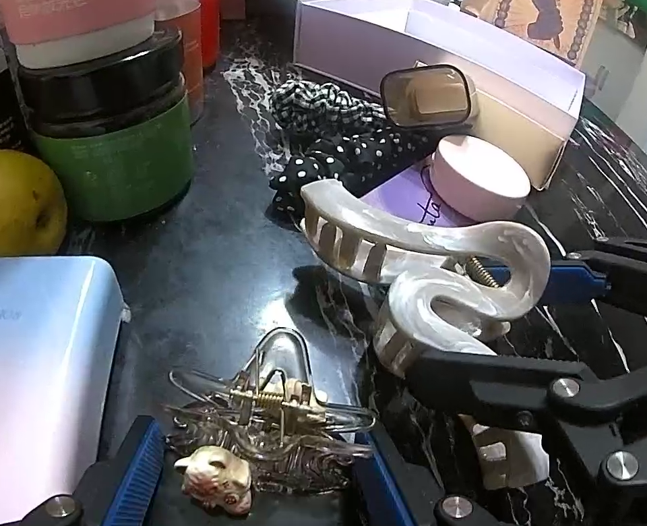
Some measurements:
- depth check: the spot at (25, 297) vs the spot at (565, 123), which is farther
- The spot at (565, 123), by depth.
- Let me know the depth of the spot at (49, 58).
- Roughly 11.3 cm.
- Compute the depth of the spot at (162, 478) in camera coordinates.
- Somewhere near 10.7 cm.
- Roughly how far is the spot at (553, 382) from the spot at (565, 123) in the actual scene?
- Approximately 21.1 cm.
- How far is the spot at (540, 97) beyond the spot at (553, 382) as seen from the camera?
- The spot at (540, 97) is 14.1 cm farther back.
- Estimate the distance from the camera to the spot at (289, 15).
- Depth: 43.3 cm.
